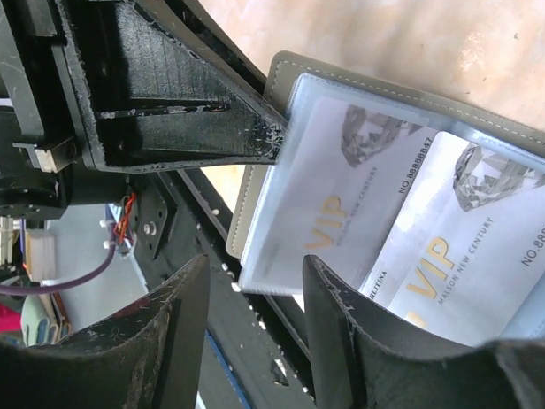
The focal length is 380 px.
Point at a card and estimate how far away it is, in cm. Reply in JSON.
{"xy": [488, 219], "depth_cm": 13.1}
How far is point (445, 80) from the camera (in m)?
0.15
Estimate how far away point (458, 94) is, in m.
0.15
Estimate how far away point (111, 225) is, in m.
0.46
